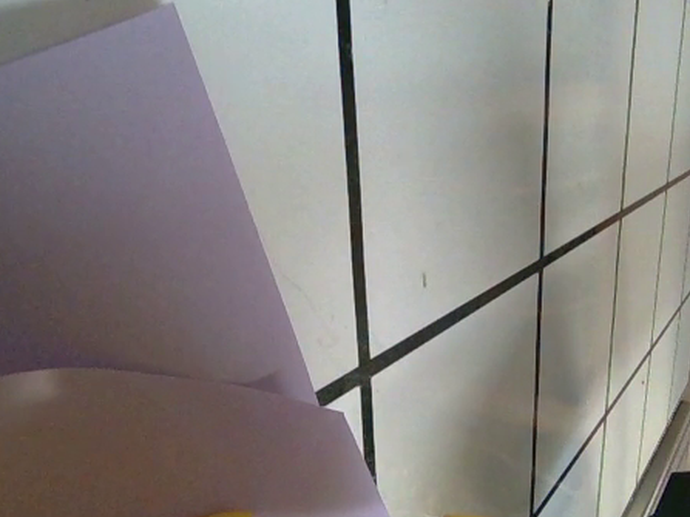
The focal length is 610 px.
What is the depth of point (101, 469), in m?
0.08
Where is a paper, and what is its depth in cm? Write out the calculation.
Position in the image: (48, 210)
Endpoints: (78, 39), (78, 366)
Size in the image = 366 - 39 = 327 px
True size: about 3.8 cm
Distance = focal length * true size / size in the image = 610 * 3.8 / 327 = 7.1 cm
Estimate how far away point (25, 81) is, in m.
0.07
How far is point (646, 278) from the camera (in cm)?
33.6
